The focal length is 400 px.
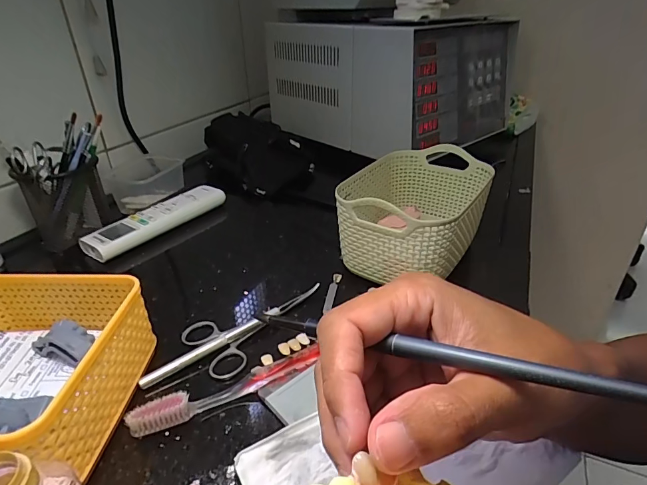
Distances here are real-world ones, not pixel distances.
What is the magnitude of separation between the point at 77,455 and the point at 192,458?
0.202 feet

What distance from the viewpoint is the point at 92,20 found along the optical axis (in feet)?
1.839

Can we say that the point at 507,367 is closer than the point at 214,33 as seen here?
Yes

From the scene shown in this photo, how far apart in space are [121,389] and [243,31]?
876 millimetres

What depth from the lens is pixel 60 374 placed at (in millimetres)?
282

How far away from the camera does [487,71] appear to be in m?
0.719

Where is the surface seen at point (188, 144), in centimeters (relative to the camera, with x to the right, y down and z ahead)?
(-26.6, -19.3, 78.8)

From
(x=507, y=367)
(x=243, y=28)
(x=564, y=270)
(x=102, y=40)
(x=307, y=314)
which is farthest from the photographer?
(x=564, y=270)

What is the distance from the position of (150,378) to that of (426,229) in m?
0.235

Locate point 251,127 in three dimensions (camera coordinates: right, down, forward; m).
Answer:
(-0.118, -0.187, 0.651)

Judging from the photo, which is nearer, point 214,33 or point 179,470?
point 179,470

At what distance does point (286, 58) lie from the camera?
0.757m

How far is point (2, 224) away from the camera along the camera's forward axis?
20.69 inches

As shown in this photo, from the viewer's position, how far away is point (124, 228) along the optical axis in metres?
0.455

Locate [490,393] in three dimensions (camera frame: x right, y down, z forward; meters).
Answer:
(0.055, 0.050, 0.132)

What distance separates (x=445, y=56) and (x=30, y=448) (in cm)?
66.7

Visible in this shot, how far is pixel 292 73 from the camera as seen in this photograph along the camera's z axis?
75.2 cm

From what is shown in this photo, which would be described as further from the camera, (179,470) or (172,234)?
(172,234)

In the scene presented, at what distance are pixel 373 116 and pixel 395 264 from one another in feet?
1.457

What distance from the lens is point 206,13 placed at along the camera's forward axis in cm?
95.6

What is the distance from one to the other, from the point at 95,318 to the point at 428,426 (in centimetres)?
28.6

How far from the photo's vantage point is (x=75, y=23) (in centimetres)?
55.6

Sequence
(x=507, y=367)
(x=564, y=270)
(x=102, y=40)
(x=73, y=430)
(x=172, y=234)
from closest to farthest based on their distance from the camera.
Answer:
(x=507, y=367) → (x=73, y=430) → (x=172, y=234) → (x=102, y=40) → (x=564, y=270)
